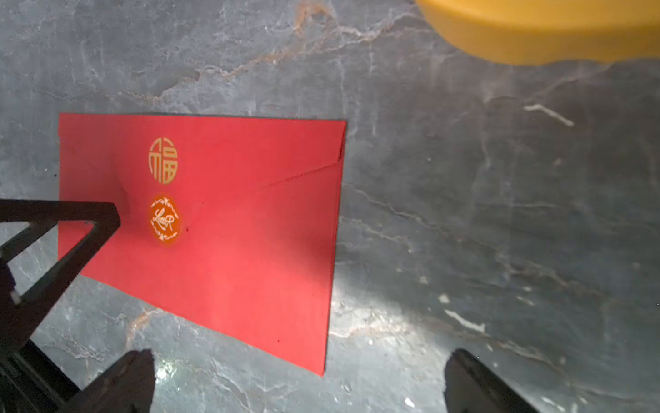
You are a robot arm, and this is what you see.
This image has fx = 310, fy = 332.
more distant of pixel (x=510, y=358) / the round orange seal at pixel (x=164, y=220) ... The round orange seal at pixel (x=164, y=220).
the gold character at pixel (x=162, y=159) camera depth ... 17 centimeters.
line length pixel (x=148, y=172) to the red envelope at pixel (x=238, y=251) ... 8 centimeters.
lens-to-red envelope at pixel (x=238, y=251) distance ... 16 centimeters.
